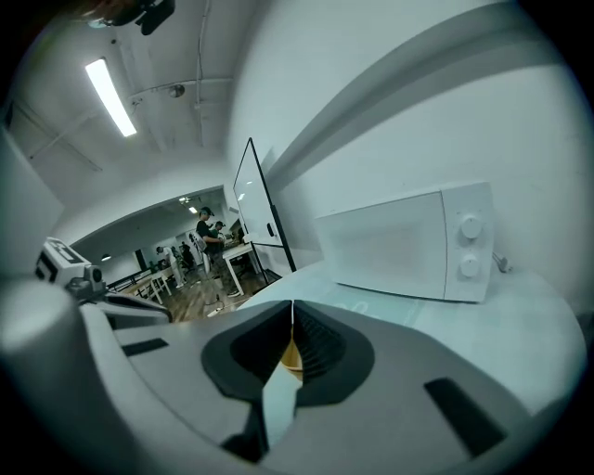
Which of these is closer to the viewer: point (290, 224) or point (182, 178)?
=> Point (290, 224)
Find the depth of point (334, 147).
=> Approximately 2.4 feet
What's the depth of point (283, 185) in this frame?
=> Approximately 4.5 feet
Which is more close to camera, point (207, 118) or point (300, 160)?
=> Point (300, 160)
